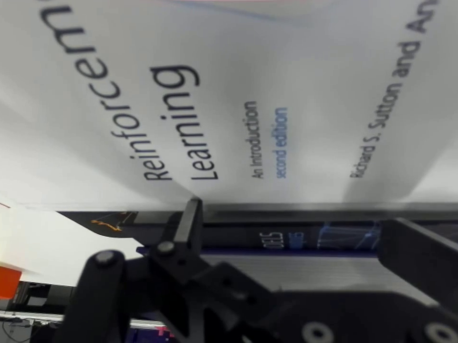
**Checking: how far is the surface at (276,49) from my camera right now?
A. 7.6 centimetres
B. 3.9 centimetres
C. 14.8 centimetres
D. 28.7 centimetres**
A

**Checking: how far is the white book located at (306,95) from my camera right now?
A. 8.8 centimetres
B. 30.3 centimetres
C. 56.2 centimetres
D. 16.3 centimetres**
A

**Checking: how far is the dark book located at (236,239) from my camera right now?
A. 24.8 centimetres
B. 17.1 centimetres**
B

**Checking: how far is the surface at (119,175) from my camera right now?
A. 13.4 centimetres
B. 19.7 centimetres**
A

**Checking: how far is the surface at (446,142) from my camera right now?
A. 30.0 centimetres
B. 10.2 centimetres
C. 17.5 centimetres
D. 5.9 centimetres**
B

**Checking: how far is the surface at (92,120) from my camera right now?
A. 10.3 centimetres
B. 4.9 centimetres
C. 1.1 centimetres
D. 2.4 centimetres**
A

